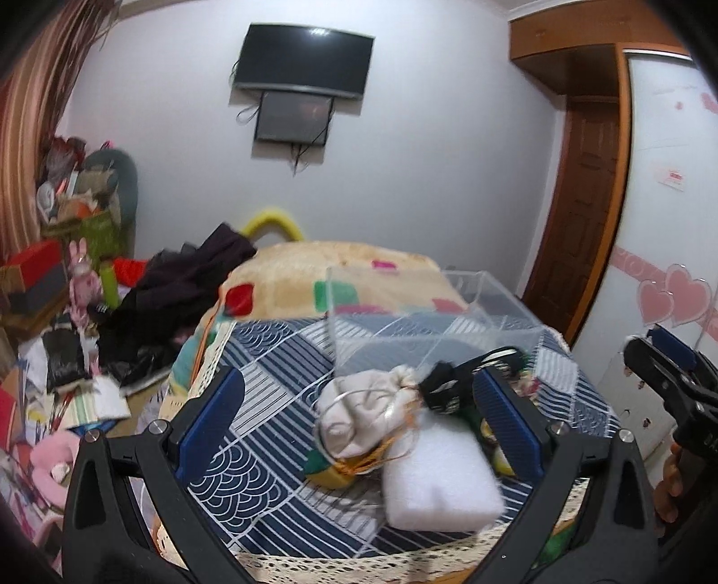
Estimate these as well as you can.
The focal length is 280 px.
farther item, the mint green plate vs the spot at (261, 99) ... No mint green plate in this image
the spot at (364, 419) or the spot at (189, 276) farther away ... The spot at (189, 276)
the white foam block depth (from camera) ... 145 millimetres
